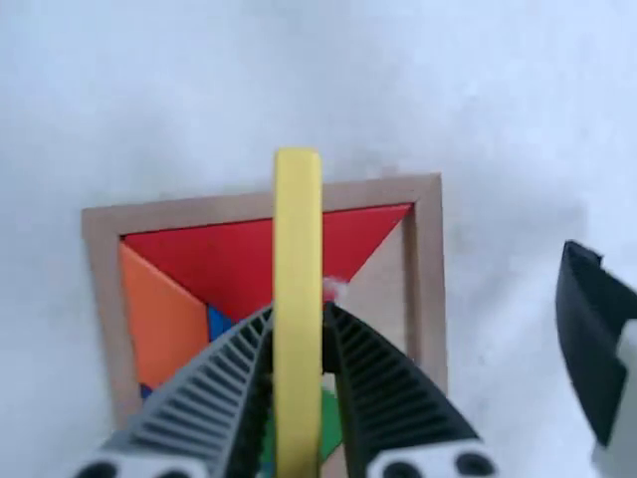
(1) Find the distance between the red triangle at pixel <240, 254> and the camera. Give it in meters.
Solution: 0.158 metres from the camera.
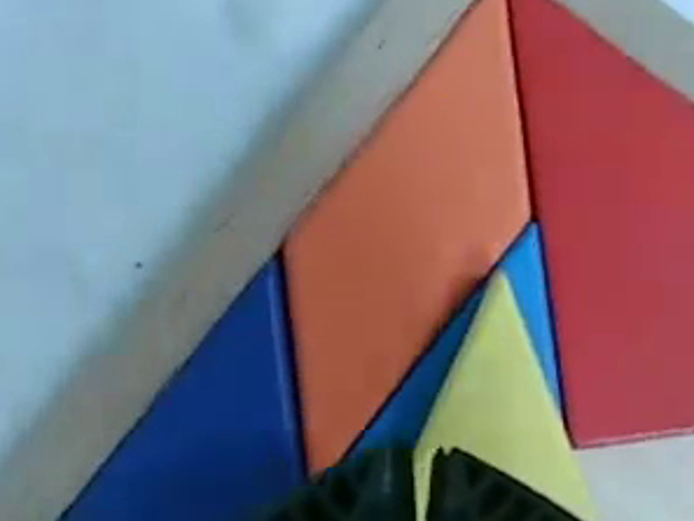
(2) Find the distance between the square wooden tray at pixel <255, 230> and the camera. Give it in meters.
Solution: 0.150 metres from the camera.
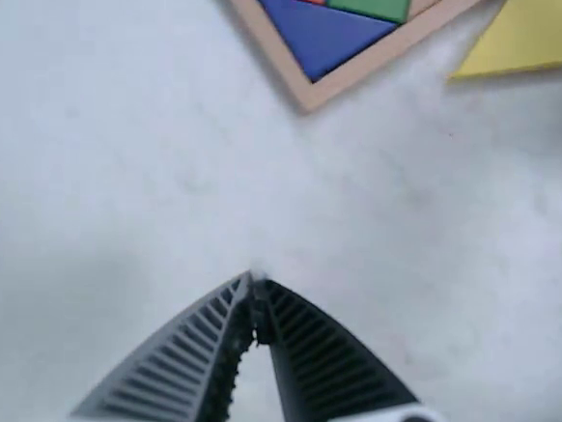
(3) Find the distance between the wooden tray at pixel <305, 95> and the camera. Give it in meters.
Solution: 0.203 metres from the camera.
